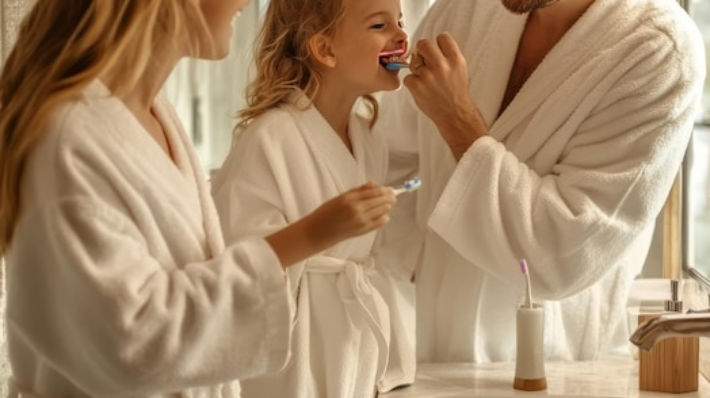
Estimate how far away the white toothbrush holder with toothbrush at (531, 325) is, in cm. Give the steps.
Edges: (525, 259), (525, 391)
Physical span parallel to the image plane: about 18.6 cm
Span in the image = 391 - 259 = 132 px
Focal length: about 1120 px
Depth = focal length * physical span / span in the image = 1120 * 18.6 / 132 = 157.8 cm
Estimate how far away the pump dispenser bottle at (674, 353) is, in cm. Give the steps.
Edges: (667, 299), (669, 393)
Physical span parallel to the image plane: about 13.4 cm
Span in the image = sqrt((669 - 667)^2 + (393 - 299)^2) = 94 px
Depth = focal length * physical span / span in the image = 1120 * 13.4 / 94 = 159.7 cm
